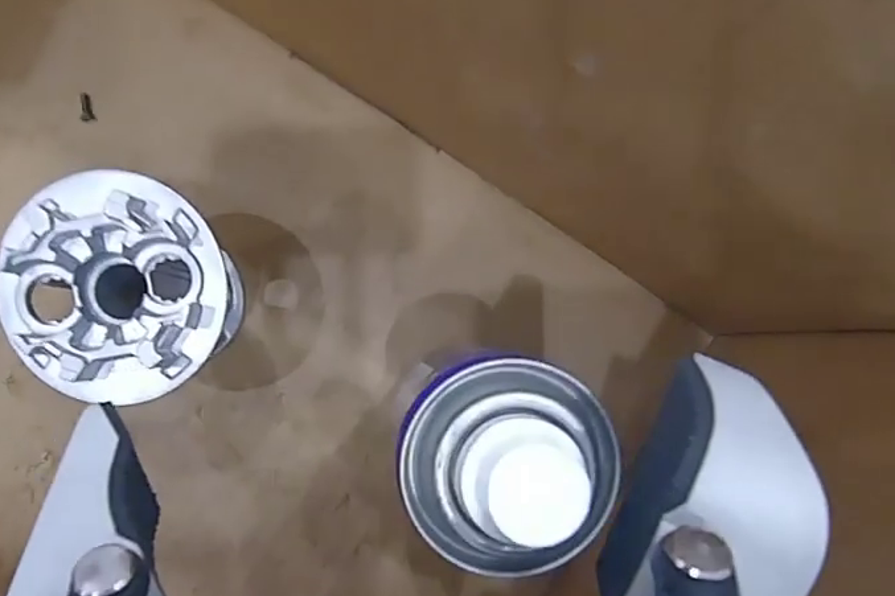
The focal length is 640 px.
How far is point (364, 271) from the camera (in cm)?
20.9
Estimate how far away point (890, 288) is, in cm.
12.7
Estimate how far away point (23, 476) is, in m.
0.213
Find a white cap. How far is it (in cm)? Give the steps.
Location: (521, 480)
Edges: (475, 433), (575, 533)
Span in pixels = √((575 - 475)² + (533 - 433)²) = 141 px
Actual span ≈ 2.4 cm
Depth = focal length · actual span / span in pixels = 640 · 2.4 / 141 = 10.9 cm
